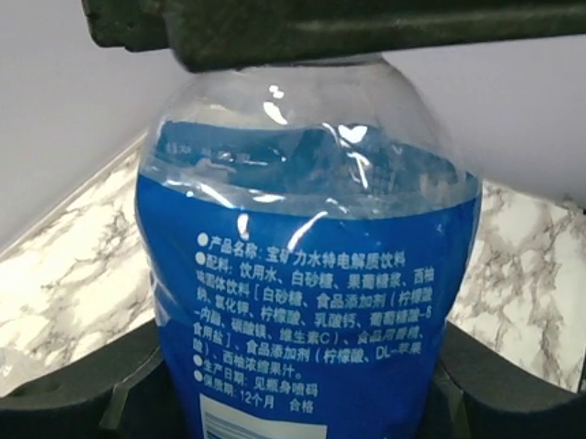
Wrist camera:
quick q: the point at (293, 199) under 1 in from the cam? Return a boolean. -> false
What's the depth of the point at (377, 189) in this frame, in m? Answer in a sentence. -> Seen from the camera, the point at (377, 189) lies at a depth of 0.077 m.
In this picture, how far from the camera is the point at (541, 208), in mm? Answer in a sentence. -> The z-distance from the camera to the point at (541, 208) is 763 mm.
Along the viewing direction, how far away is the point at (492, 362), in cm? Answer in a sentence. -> In this image, the depth of the point at (492, 362) is roughly 8.5 cm.
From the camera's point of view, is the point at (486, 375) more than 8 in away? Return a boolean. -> false
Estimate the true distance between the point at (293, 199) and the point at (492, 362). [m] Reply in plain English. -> Straight-line distance, the point at (293, 199) to the point at (492, 362): 0.043 m.
